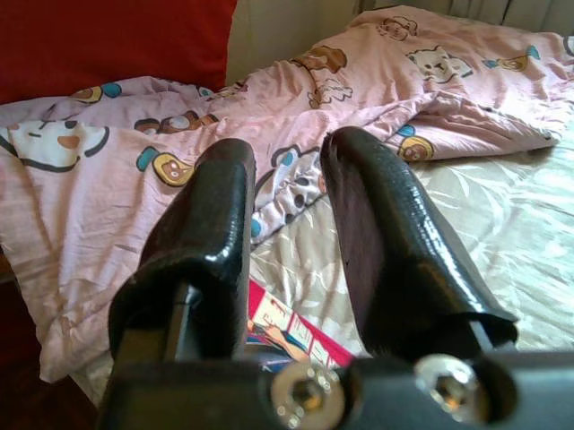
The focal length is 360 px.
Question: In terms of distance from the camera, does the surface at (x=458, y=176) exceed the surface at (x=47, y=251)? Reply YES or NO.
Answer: YES.

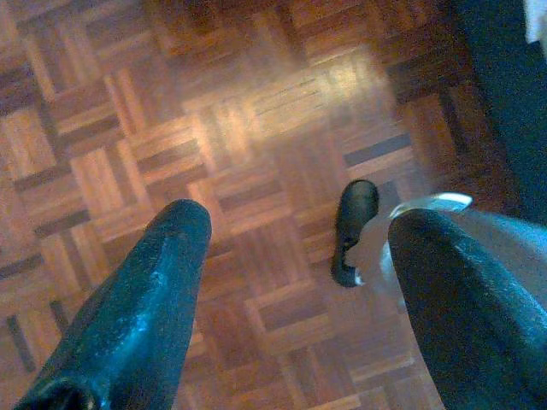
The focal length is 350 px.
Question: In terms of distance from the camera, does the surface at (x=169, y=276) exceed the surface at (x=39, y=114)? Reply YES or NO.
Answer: NO.

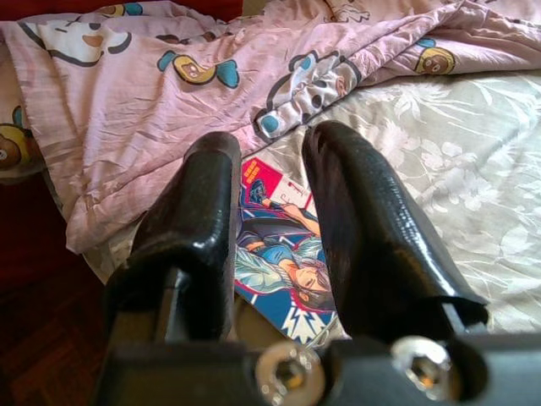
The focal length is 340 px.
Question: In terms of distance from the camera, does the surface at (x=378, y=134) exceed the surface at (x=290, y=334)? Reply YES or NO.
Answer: YES.

